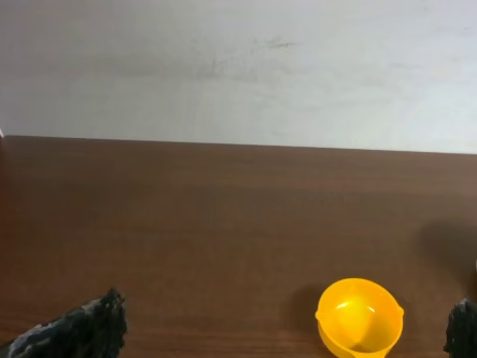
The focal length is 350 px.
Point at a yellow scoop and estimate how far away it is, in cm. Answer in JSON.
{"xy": [360, 313], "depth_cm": 29.4}
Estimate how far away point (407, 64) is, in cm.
54.8
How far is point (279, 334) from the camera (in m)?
0.287
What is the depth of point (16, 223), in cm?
41.0
